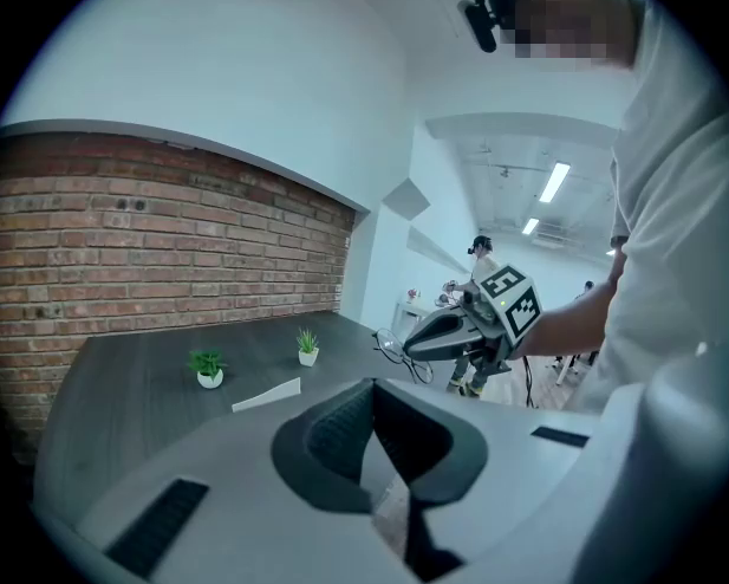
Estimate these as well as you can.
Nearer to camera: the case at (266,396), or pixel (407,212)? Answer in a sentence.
Of pixel (407,212) and the case at (266,396), the one nearer the lens is the case at (266,396).
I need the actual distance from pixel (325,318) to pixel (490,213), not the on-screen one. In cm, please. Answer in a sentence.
Between pixel (325,318) and pixel (490,213), the distance is 514.3 cm.
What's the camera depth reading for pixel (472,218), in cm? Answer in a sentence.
Pixel (472,218) has a depth from the camera of 362.2 cm.
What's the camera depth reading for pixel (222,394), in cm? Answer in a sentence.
In this image, the depth of pixel (222,394) is roughly 33.0 cm.
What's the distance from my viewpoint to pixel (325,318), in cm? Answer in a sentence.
The camera's distance to pixel (325,318) comes out to 97.5 cm.
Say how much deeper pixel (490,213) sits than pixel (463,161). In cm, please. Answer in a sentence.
Relative to pixel (463,161), pixel (490,213) is further back by 162.5 cm.
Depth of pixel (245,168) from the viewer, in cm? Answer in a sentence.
Pixel (245,168) sits 57.2 cm from the camera.
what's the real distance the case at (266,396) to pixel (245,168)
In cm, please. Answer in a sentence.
The actual distance between the case at (266,396) and pixel (245,168) is close to 82.3 cm.
